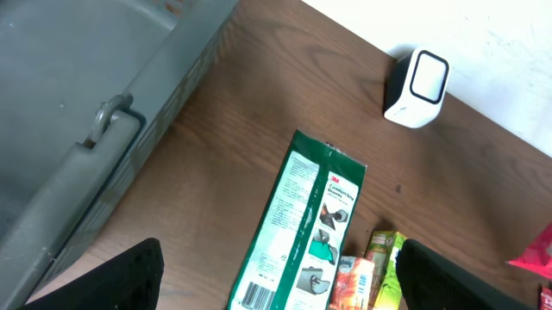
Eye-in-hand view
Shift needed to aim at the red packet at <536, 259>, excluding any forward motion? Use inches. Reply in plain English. 9.4 inches right and 5.0 inches down, then it's aligned.
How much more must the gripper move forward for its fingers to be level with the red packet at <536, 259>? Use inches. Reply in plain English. Roughly 4.6 inches.
